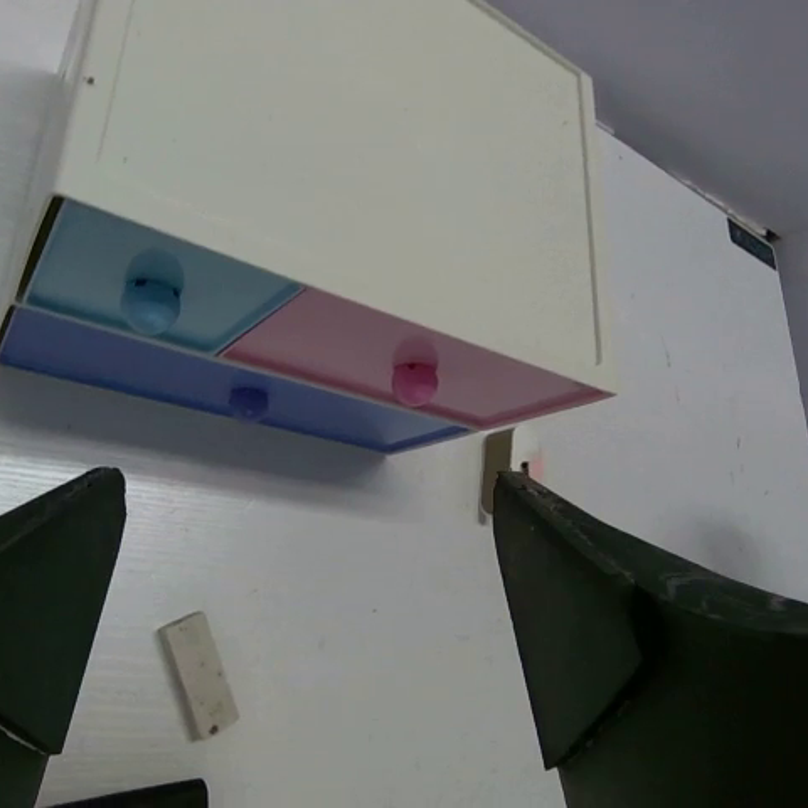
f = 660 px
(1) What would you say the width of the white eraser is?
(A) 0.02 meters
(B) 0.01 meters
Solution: A
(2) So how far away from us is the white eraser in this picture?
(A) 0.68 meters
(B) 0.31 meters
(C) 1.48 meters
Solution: B
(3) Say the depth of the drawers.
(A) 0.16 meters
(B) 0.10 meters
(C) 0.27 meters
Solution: C
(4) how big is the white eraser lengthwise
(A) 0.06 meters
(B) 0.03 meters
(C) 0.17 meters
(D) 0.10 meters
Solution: A
